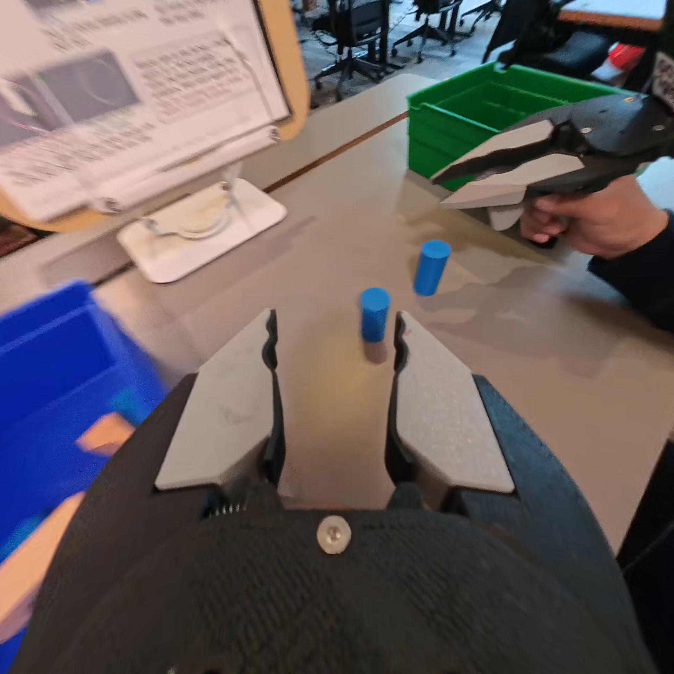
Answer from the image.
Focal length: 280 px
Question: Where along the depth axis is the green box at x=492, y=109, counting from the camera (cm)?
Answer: 51.6 centimetres

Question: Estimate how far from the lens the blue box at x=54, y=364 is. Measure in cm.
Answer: 27.9 centimetres

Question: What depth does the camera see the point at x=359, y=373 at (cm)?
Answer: 30.0 centimetres

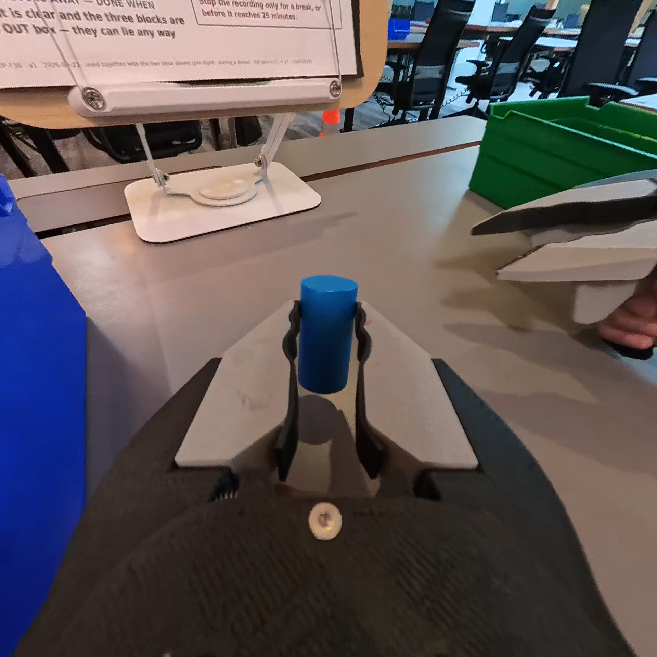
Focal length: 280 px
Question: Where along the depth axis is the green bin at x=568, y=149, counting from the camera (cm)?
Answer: 30.0 centimetres

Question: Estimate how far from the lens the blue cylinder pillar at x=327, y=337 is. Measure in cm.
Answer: 13.9 centimetres

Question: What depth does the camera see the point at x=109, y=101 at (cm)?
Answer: 18.7 centimetres

